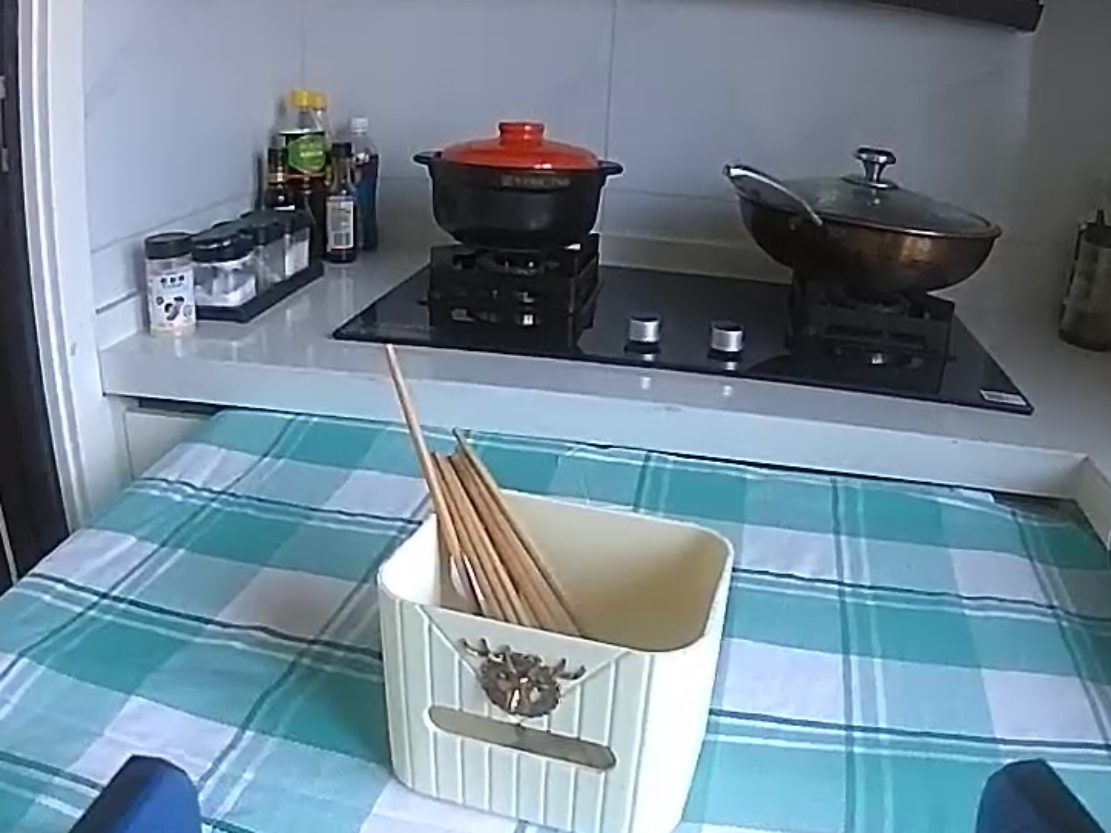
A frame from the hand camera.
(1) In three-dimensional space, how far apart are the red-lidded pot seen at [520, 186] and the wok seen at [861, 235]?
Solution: 38.4 centimetres
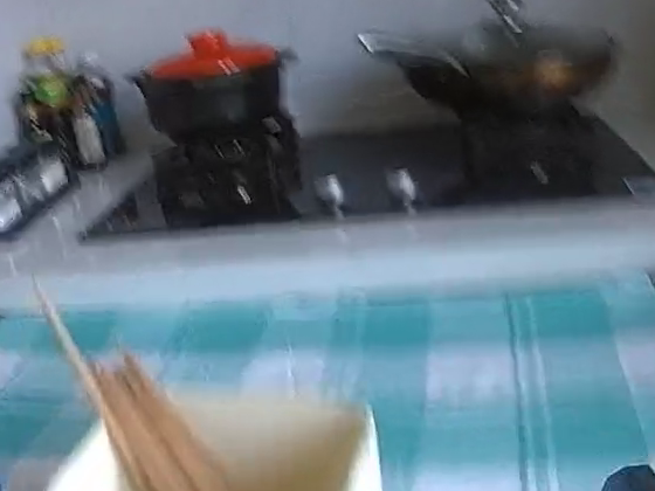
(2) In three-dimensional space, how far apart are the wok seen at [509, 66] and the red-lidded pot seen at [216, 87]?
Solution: 39.0 centimetres
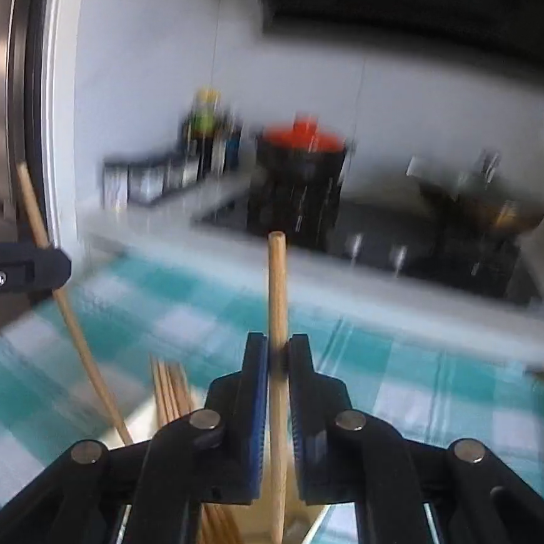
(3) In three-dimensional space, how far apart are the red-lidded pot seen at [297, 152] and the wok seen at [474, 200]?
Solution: 37.6 centimetres
